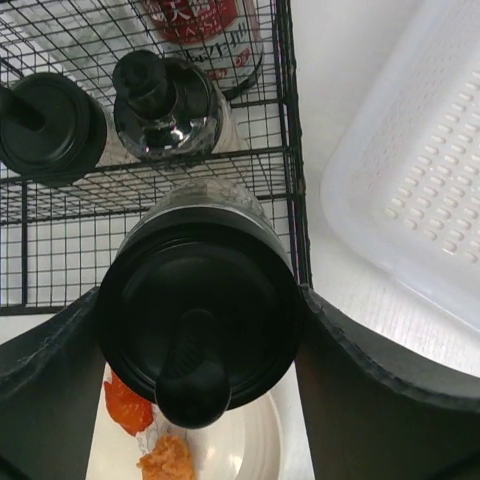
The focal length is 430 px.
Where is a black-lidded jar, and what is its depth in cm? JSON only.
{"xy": [200, 307], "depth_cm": 12.4}
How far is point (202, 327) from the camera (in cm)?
11.3
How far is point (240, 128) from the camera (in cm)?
36.0
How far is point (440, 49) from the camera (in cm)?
33.6
